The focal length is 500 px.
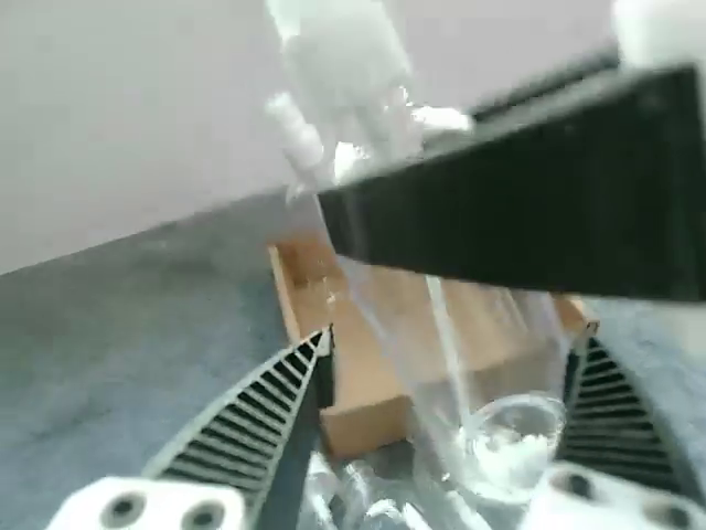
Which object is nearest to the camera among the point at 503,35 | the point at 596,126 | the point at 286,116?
the point at 596,126

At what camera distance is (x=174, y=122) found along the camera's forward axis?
427 millimetres

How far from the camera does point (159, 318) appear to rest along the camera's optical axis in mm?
365

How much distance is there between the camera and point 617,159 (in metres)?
0.05

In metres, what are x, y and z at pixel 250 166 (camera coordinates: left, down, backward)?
(0.097, -0.092, -0.469)

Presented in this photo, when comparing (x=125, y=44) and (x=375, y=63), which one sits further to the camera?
(x=125, y=44)

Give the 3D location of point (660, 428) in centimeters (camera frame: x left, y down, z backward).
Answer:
(-5.2, 2.8, -8.5)

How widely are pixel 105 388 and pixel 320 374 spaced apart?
258 millimetres

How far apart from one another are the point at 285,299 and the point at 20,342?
0.715 feet

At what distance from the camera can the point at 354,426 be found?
24.1 cm

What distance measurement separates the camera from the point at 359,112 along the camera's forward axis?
3.84 inches

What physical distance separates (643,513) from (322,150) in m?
0.24

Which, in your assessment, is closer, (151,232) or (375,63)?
(375,63)

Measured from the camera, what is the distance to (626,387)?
97 mm

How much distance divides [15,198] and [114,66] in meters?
0.14

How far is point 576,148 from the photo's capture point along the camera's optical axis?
4.8cm

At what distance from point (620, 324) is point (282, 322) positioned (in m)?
0.21

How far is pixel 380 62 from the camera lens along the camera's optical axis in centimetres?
9.5

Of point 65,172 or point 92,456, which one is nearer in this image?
point 92,456

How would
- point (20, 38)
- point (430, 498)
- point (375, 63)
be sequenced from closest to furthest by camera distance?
point (375, 63) < point (430, 498) < point (20, 38)

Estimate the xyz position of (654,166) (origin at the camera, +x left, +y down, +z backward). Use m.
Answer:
(-0.026, -0.009, -0.044)

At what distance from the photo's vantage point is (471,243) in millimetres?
61

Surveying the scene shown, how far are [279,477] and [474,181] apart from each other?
0.06 m
